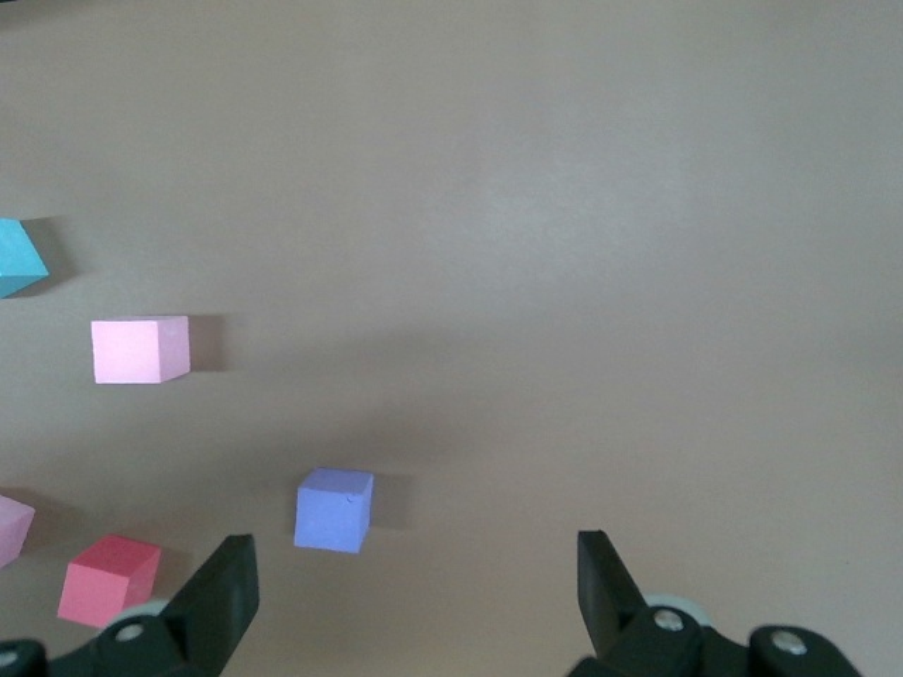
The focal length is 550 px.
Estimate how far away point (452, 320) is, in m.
0.553
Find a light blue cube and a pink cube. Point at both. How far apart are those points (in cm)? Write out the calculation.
Light blue cube: pixel (333, 497), depth ≈ 51.2 cm
Pink cube: pixel (136, 349), depth ≈ 49.9 cm
Offset across the image ≈ 22.7 cm
Depth offset = 51.2 − 49.9 = 1.3 cm
Distance = √(offset across the image² + depth offset²) = √(22.7² + 1.3²) = 22.7 cm
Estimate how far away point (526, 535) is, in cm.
57.6
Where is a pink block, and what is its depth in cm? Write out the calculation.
Pixel: (110, 577)
Opposite edges: (66, 572), (152, 592)
Span in the image = √((152 − 66)² + (592 − 572)²) = 88 px
True span ≈ 8.6 cm
Depth = focal length × true span / span in the image = 550 × 8.6 / 88 = 53.8 cm
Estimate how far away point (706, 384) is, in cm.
55.6
